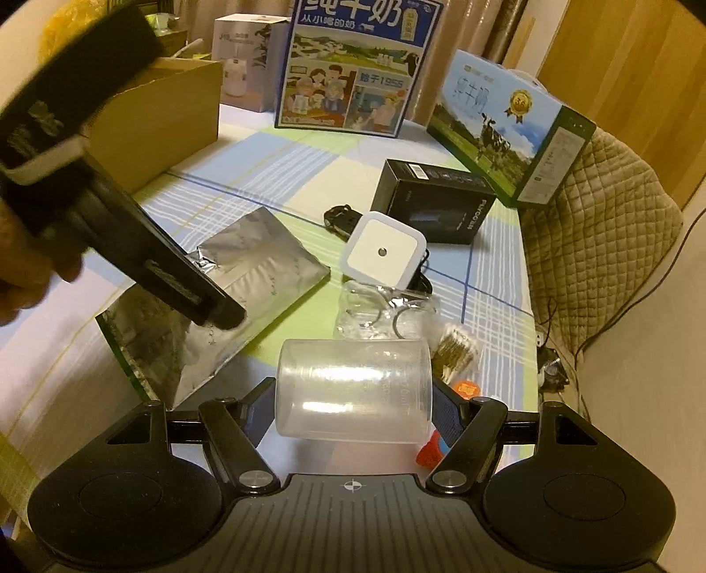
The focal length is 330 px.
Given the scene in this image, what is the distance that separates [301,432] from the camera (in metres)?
0.129

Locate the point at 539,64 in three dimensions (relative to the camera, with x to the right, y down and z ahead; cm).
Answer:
(38.2, -49.7, 46.0)

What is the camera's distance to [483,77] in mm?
442

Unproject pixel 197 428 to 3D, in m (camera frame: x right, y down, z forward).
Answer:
(-0.044, 0.035, 0.081)

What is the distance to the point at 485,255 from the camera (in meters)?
0.387

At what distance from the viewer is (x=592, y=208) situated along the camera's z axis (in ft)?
1.814

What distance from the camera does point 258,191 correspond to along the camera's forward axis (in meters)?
0.365

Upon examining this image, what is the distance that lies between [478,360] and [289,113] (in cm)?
46.7

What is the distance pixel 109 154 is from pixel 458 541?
0.400 meters

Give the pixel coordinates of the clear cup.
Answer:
(353,388)

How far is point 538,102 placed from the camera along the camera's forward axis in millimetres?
366

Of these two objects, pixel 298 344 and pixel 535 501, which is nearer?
pixel 535 501

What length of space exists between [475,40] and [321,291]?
136.3 cm

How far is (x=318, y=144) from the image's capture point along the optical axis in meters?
0.473

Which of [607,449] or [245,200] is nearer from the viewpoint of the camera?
[607,449]

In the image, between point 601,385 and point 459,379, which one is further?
point 601,385

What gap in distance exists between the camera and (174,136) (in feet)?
1.102

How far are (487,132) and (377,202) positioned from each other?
0.303 m
